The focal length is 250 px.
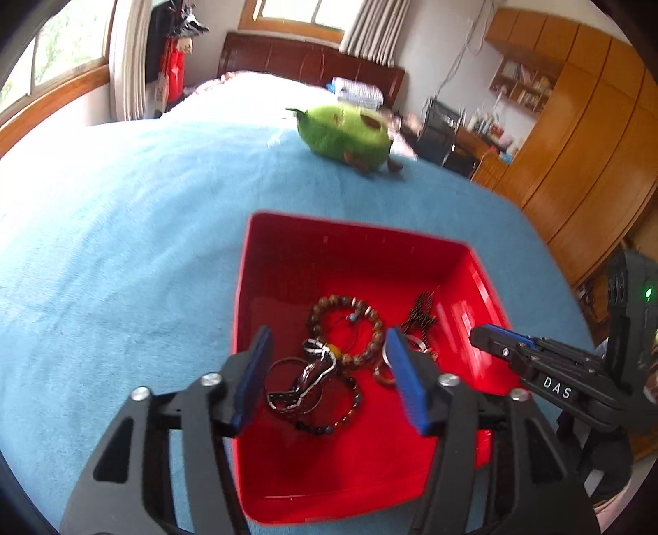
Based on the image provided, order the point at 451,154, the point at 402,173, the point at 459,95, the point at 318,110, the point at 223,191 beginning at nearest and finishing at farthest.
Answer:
1. the point at 223,191
2. the point at 318,110
3. the point at 402,173
4. the point at 451,154
5. the point at 459,95

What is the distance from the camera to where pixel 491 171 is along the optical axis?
1.789m

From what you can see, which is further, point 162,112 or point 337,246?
point 162,112

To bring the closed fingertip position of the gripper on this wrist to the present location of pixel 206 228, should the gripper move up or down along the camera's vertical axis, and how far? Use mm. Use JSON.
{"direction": "up", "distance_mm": 83}

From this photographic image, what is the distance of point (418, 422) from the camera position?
6.8 centimetres

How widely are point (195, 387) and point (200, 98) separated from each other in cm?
203.4

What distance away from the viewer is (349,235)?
24.0 cm

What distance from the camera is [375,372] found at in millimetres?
211

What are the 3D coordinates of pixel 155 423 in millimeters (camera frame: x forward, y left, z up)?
(53, 54, -47)

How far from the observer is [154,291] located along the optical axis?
0.646 ft

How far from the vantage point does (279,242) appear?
233mm

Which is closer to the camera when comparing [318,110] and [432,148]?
[318,110]

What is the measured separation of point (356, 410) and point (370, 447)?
0.117 ft

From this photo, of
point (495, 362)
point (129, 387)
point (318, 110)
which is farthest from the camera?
point (318, 110)

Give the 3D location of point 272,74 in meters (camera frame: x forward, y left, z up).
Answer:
(1.821, 0.544, 1.855)

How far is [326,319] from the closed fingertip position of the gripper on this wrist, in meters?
0.106

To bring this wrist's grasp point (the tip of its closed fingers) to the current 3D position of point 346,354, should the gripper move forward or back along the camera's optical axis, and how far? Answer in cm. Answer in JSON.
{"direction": "forward", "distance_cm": 8.3}

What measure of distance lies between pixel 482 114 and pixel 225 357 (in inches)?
131.15

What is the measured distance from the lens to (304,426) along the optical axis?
0.165 meters

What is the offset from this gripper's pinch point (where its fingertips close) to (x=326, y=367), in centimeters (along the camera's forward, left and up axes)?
(5.2, 0.2, -3.8)

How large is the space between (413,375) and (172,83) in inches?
89.56

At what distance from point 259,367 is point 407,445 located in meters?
0.174

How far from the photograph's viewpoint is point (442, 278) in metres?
0.308

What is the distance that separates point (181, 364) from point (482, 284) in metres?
0.308

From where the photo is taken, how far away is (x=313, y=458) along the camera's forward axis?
0.155 m

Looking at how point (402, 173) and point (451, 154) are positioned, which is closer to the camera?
point (402, 173)

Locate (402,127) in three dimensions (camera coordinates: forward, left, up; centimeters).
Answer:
(214.5, -71.7, 141.8)
